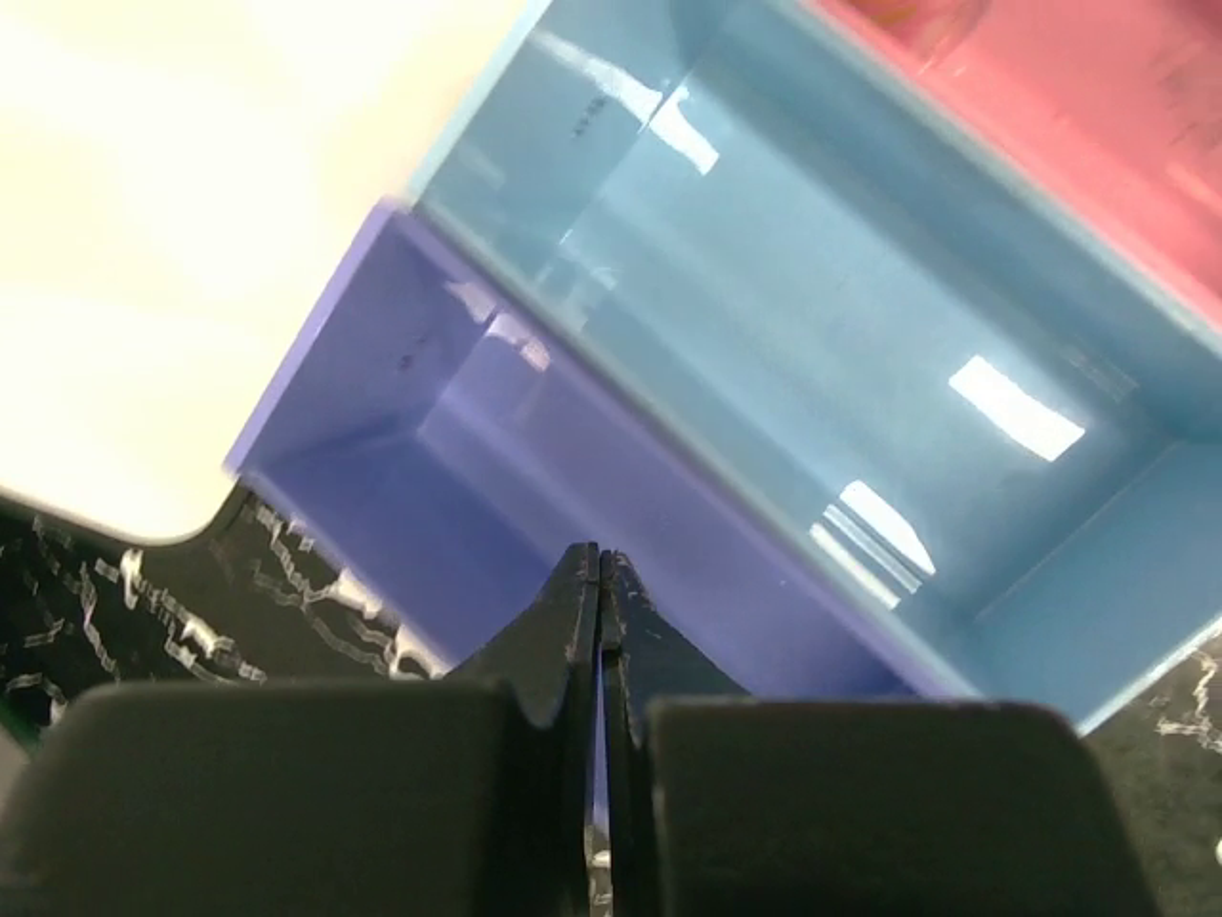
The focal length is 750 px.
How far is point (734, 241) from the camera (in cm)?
20.4
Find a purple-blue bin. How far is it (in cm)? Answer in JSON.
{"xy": [426, 430], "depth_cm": 23.7}
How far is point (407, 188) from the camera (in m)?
0.15
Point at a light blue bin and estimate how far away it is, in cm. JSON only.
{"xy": [923, 421], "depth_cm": 19.6}
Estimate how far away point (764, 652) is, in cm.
21.7
